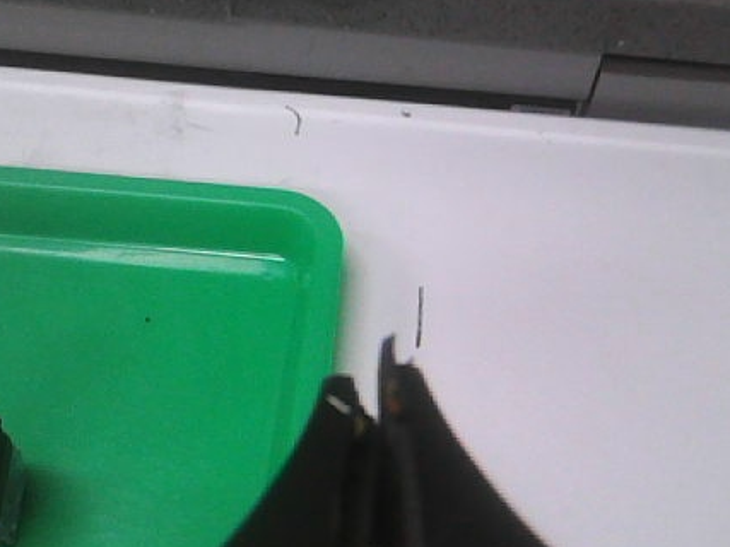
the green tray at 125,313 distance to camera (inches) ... 16.5
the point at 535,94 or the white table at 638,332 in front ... white table at 638,332
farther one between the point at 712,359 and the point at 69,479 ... point at 712,359
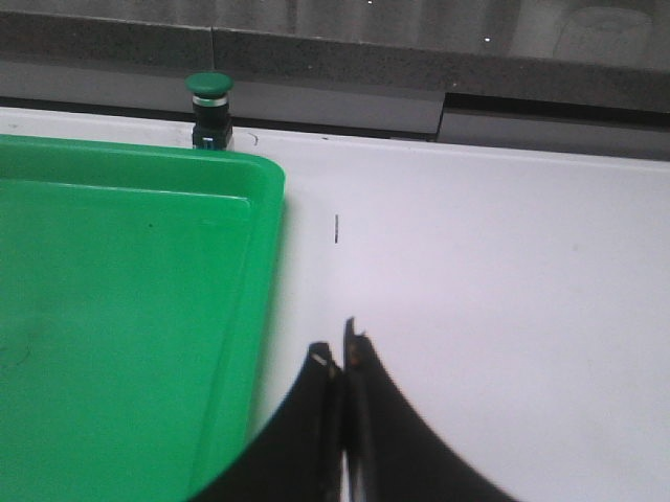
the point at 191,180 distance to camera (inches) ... 16.1
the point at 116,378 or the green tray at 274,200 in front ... point at 116,378
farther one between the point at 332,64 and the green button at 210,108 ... point at 332,64
